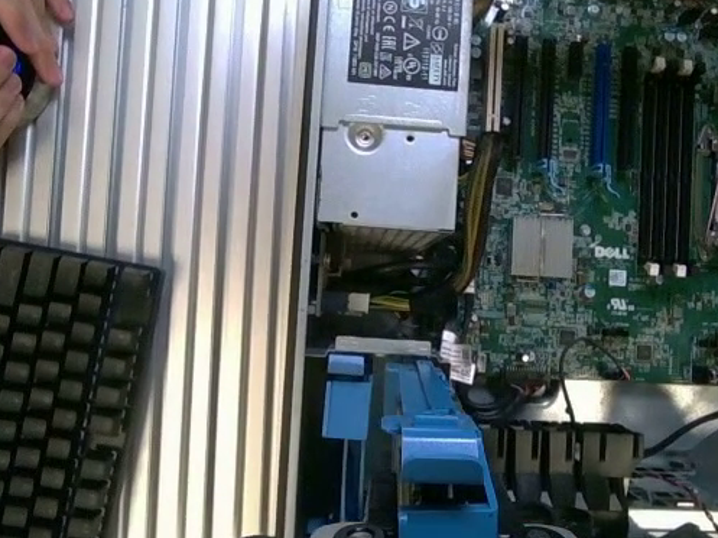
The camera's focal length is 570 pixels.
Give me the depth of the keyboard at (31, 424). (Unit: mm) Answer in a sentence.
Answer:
The keyboard at (31, 424) sits 373 mm from the camera.
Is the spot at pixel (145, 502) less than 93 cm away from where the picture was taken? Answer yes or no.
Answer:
Yes
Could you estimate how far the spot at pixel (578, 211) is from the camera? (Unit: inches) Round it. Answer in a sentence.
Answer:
Seen from the camera, the spot at pixel (578, 211) lies at a depth of 16 in.
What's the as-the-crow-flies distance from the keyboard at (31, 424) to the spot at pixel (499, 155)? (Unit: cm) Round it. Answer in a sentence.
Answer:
The estimated distance from the spot at pixel (499, 155) to the keyboard at (31, 424) is 34 cm.
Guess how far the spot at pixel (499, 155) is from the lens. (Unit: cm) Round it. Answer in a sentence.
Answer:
From the lens, the spot at pixel (499, 155) is about 32 cm away.
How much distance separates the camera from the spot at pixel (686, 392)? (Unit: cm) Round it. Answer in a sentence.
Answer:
The distance between the lens and the spot at pixel (686, 392) is 41 cm.
